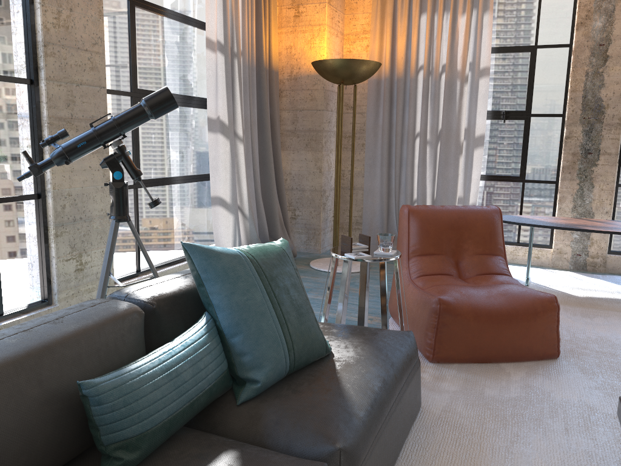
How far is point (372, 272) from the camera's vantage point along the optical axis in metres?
4.81

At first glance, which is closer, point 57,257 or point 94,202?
point 57,257

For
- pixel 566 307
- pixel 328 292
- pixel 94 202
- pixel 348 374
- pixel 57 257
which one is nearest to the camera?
pixel 348 374

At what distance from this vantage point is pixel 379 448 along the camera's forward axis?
1720 mm

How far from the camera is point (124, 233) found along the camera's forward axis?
3.70 metres

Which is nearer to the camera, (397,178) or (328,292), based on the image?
(328,292)

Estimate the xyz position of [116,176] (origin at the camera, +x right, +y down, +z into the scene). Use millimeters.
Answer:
(-952, -278, 2635)

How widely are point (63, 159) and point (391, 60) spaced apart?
12.0ft

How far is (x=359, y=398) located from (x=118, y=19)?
2963 mm

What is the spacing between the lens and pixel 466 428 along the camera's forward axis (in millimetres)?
2208

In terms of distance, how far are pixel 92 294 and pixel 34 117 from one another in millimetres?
1118

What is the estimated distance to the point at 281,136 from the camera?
553 centimetres

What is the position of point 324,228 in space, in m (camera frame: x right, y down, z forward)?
(0.14, -0.05, 5.59)

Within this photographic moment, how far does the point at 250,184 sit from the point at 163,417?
3457 mm

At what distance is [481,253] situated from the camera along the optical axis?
11.1 ft

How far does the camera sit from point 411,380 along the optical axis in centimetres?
215

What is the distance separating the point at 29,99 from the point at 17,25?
38 cm

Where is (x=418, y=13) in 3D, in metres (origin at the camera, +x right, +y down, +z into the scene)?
(1.03, -2.09, 5.12)

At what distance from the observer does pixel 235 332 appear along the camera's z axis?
1651mm

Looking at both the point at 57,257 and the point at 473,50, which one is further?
the point at 473,50

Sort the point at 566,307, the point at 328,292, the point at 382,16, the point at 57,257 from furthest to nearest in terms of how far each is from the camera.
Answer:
the point at 382,16
the point at 566,307
the point at 57,257
the point at 328,292

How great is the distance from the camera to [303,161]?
5.47 meters

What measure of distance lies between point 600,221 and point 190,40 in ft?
12.0
